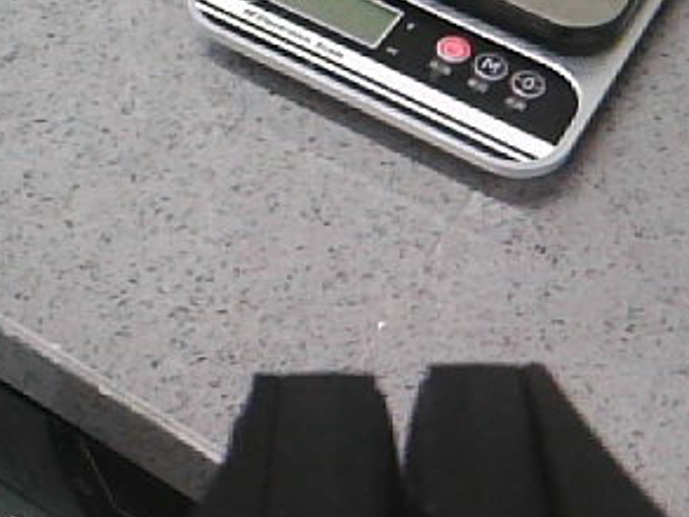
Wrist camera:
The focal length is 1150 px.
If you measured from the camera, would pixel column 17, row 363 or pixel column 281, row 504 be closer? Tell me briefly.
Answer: Looks like pixel column 281, row 504.
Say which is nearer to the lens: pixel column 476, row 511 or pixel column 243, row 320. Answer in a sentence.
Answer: That's pixel column 476, row 511.
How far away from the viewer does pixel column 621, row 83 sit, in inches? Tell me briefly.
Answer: Estimated at 16.6 inches.
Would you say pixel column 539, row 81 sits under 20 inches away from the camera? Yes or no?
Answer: yes
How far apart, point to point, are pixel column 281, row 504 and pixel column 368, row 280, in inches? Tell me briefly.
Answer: About 10.8 inches.
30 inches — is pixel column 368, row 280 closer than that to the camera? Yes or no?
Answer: yes
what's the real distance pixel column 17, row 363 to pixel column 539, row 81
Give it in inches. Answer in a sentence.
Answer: The distance is about 7.5 inches.
